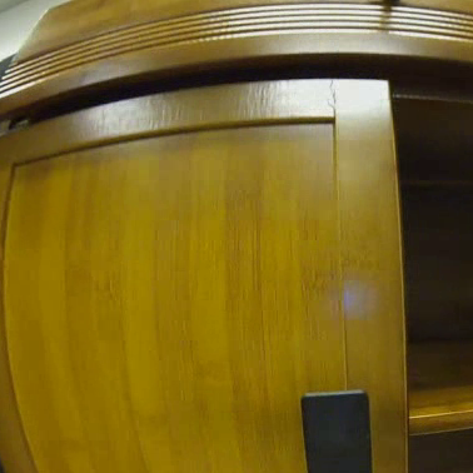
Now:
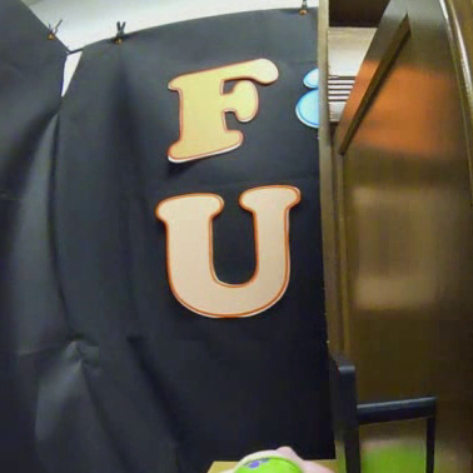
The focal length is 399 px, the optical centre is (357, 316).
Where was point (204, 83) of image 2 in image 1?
hidden
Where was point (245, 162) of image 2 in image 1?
hidden
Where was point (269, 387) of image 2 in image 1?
hidden
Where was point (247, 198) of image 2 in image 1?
hidden
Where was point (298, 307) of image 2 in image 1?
hidden
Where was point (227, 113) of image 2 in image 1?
hidden
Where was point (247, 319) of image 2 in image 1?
hidden
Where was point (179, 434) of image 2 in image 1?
hidden
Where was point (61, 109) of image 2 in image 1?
out of view
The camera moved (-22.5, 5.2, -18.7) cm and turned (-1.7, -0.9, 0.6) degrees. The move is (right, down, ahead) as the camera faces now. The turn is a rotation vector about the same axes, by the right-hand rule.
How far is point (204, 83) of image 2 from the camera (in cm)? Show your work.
Same point in image 1: hidden, so can't triangulate
Estimated depth ≈ 78.7 cm
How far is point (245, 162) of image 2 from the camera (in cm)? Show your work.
Same point in image 1: hidden, so can't triangulate
Estimated depth ≈ 80.7 cm
